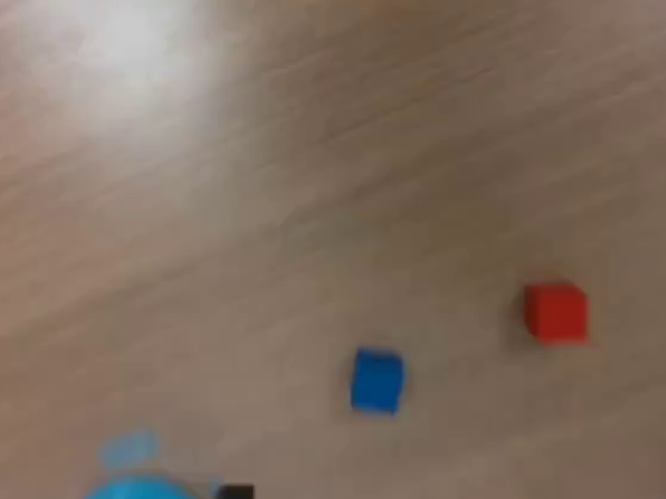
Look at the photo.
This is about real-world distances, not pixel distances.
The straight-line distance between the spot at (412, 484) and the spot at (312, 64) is 245 millimeters.
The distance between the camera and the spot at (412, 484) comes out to 428 millimeters.
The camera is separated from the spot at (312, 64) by 383 millimeters.
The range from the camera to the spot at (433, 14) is 379 millimeters.
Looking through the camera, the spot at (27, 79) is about 384 millimeters away.
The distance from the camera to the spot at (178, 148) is 391 millimeters.
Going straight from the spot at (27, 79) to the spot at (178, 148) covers 85 millimeters.
